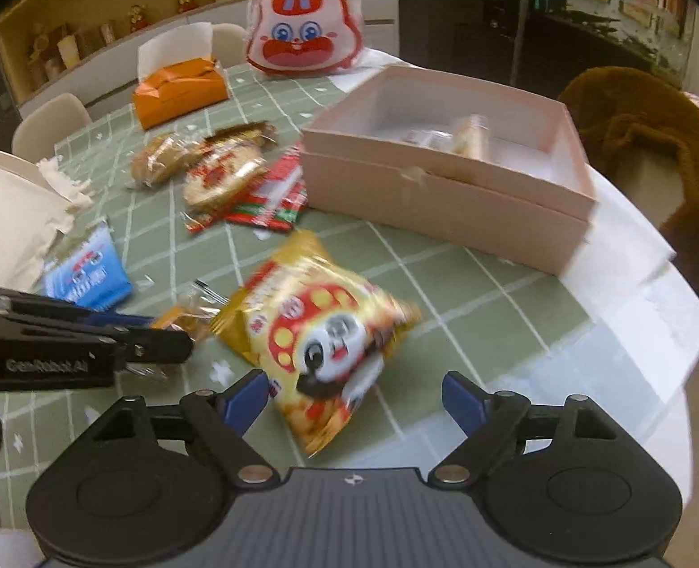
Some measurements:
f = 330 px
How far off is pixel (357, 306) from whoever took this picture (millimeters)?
Maybe 145 mm.

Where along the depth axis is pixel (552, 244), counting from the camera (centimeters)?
The depth is 18.6 cm.

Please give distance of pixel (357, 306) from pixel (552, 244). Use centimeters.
My estimate is 13.8 cm.

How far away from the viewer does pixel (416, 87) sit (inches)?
Close to 12.4 in.

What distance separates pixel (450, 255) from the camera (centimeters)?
It's 21.7 cm away.

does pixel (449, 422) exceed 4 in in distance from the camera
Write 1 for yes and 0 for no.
1

